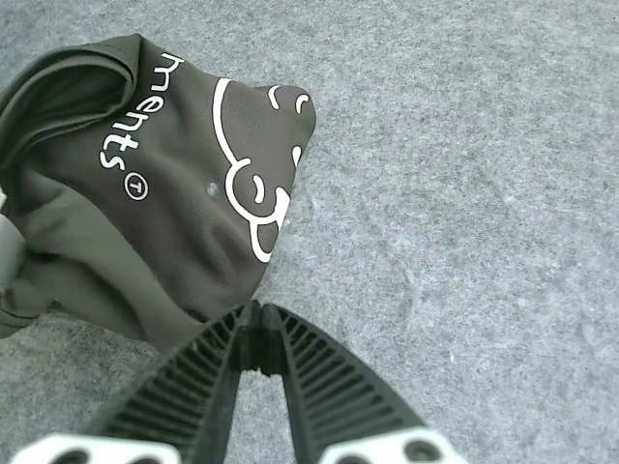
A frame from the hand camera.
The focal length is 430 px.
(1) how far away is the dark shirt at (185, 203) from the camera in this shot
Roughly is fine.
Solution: 0.16 m
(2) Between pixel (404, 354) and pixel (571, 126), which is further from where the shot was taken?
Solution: Pixel (571, 126)
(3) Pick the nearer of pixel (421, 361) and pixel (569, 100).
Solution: Pixel (421, 361)
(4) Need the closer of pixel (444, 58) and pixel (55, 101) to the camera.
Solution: Pixel (55, 101)
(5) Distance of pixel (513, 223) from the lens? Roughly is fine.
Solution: 0.21 m
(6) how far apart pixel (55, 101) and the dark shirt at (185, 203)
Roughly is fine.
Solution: 0.07 m
